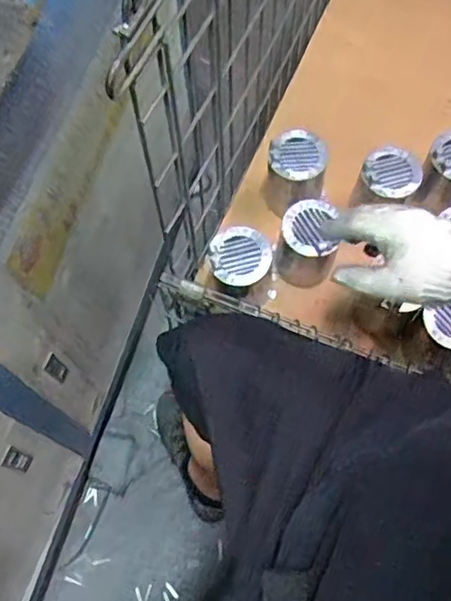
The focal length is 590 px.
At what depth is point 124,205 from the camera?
0.898 metres

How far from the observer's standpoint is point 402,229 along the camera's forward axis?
23.17 inches

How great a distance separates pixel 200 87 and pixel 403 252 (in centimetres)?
30.2

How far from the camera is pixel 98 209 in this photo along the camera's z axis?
2.730ft

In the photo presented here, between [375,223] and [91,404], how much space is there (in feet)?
2.081

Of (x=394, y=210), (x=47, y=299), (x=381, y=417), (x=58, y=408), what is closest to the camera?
(x=381, y=417)

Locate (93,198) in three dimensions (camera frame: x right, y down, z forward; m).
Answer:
(-0.180, -0.139, 0.811)

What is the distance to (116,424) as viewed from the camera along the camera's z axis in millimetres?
1184

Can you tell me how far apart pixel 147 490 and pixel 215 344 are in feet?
1.957

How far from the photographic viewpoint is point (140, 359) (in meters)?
1.208

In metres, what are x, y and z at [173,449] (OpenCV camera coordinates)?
(-0.099, 0.287, 1.116)

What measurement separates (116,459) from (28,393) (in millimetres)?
423

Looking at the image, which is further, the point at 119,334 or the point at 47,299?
the point at 119,334

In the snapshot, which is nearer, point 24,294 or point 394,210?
point 394,210

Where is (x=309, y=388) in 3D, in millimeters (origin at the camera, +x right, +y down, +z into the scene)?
(94, 99, 652)

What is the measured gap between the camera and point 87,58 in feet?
2.271

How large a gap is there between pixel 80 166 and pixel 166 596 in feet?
2.659

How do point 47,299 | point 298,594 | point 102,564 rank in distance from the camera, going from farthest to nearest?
point 102,564
point 47,299
point 298,594

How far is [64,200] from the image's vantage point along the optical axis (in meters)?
0.726

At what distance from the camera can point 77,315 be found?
33.88 inches

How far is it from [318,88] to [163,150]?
417 millimetres

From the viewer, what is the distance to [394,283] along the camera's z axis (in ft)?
1.931

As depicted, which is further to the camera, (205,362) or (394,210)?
(205,362)
